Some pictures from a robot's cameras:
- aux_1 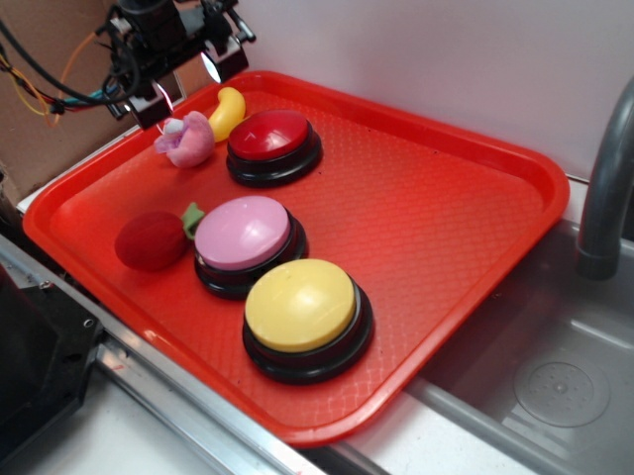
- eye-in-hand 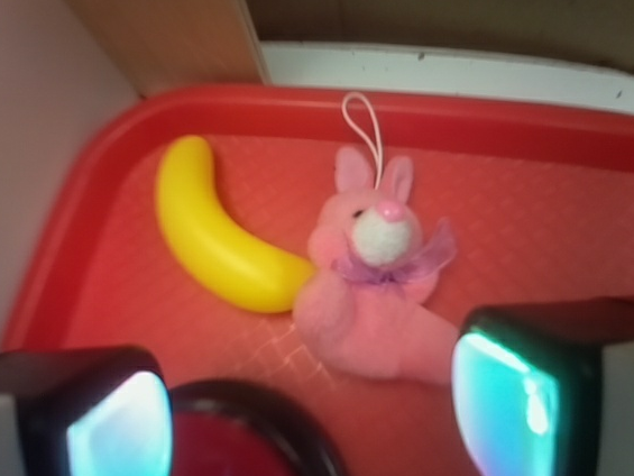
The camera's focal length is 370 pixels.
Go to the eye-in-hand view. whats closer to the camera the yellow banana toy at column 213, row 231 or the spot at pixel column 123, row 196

The yellow banana toy at column 213, row 231.

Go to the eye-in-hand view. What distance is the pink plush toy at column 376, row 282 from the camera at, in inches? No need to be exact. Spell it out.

Five inches.

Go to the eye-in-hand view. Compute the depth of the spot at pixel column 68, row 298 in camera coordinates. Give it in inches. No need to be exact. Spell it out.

Six inches.

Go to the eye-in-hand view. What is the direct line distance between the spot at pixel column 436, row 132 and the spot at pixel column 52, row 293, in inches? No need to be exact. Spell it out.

Seven inches.

